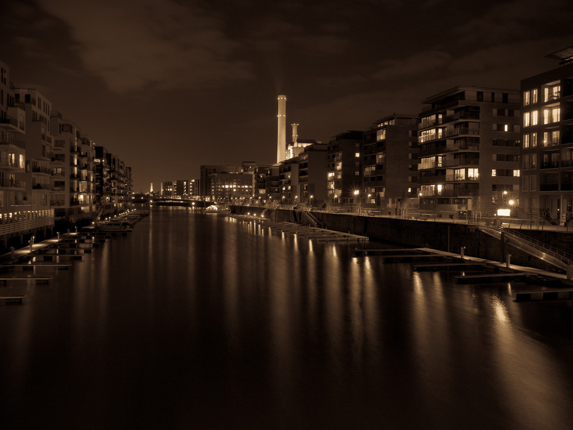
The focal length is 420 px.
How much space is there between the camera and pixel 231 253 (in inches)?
1839

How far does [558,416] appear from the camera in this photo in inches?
458

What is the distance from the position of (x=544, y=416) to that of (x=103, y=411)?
1221 cm

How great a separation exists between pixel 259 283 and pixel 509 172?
44.6m

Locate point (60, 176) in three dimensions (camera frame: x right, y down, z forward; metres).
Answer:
(-39.05, -6.64, 71.80)

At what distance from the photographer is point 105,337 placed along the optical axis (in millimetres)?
17757

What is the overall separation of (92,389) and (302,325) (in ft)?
31.7

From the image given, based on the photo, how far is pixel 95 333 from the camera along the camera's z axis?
18.3m

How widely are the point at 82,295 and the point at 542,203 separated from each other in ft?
136

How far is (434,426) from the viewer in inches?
436

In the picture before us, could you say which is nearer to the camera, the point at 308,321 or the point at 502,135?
the point at 308,321

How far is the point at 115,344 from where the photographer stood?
1687cm

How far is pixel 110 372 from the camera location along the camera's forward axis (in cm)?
1410

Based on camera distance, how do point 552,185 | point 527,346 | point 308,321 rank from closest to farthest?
point 527,346 < point 308,321 < point 552,185

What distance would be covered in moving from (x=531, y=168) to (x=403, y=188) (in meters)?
35.1

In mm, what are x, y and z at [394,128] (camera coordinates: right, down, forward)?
(19828, -15904, 76926)

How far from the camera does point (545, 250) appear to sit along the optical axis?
28422 millimetres

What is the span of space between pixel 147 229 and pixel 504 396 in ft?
245

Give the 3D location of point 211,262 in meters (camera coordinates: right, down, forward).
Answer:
(-7.22, 4.61, 40.04)

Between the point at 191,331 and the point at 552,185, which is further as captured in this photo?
the point at 552,185

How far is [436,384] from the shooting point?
1347 cm

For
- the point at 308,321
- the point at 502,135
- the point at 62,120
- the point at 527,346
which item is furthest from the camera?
the point at 62,120

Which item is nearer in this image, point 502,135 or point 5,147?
point 5,147
